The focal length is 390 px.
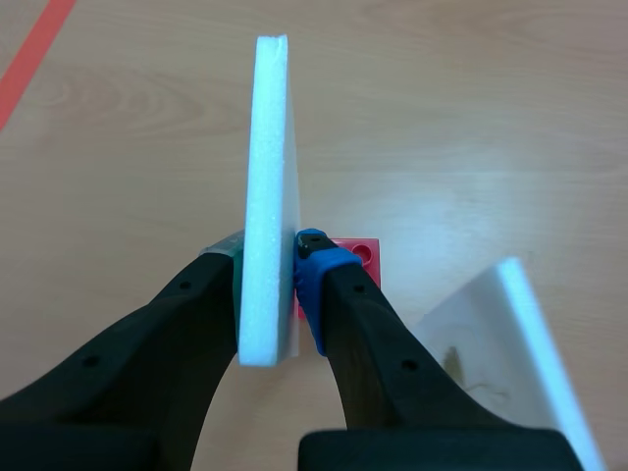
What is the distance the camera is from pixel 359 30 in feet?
0.86

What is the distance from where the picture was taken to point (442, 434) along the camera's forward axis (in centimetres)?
4.7

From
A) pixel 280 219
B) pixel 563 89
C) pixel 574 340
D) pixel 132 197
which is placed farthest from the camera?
pixel 563 89

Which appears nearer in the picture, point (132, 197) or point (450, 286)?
point (450, 286)

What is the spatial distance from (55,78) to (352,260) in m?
0.26

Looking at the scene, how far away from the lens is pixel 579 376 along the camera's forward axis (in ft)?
0.57

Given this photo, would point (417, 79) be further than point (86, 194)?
Yes

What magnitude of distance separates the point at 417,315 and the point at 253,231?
0.12 m

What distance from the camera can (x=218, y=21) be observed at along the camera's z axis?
0.878ft

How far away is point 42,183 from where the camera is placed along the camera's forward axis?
0.724 feet

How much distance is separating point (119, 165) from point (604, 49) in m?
0.32

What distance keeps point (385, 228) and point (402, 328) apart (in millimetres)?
133

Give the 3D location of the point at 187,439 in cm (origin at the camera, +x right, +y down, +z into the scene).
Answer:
(-2.9, 4.4, 8.2)

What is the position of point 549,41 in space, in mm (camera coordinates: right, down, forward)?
(154, -128, 254)

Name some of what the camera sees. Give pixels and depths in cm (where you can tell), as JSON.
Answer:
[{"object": "red brick", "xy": [360, 253]}, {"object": "card", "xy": [267, 196], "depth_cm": 9.3}]

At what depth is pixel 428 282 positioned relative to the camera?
193 millimetres

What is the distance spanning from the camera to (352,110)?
0.771ft

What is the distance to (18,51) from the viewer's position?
10.29 inches
